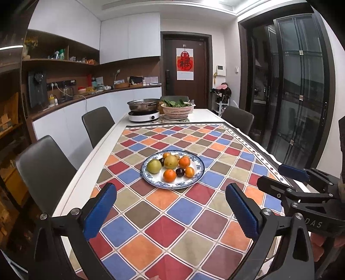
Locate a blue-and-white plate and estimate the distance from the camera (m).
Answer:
(195,180), 0.391 m

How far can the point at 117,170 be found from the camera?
46.1cm

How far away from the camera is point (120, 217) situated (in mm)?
283

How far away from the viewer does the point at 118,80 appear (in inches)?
80.12

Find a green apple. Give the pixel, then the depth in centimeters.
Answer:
[154,166], 42.0 centimeters

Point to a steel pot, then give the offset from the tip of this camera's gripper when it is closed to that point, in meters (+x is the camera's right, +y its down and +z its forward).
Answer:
[143,110], offset (-0.199, -0.300, 0.798)

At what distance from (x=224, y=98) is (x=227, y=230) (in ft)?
7.545

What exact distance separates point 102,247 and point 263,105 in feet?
8.547

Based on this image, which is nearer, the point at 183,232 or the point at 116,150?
the point at 183,232

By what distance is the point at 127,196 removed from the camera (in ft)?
1.145

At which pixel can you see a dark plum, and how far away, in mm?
(180, 172), 416 mm

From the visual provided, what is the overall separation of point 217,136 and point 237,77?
68.26 inches

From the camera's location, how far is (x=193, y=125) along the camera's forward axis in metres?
0.875

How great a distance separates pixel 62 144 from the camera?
83.6cm

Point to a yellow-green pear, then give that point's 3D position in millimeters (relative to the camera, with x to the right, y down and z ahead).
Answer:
(170, 162), at (-1, 52, 438)

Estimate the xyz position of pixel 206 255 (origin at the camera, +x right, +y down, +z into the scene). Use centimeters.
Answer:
(7.3, 22.0, 19.5)

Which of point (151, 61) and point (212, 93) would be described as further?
point (212, 93)

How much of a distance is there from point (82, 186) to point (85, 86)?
2124 mm

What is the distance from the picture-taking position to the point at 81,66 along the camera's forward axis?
4.630ft

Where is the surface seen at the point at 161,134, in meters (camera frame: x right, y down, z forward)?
(-0.052, -0.066, 0.742)

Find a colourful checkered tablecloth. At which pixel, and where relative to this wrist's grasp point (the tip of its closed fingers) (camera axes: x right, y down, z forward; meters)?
(173, 226), offset (0.004, 0.150, 0.136)

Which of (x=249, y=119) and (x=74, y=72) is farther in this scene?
(x=74, y=72)

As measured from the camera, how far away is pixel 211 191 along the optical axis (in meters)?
0.360
